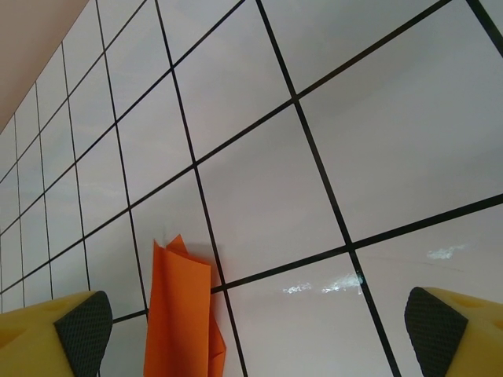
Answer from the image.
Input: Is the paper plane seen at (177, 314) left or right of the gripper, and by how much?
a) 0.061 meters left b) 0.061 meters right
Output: a
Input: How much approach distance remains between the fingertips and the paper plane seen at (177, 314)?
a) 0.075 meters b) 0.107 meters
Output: b
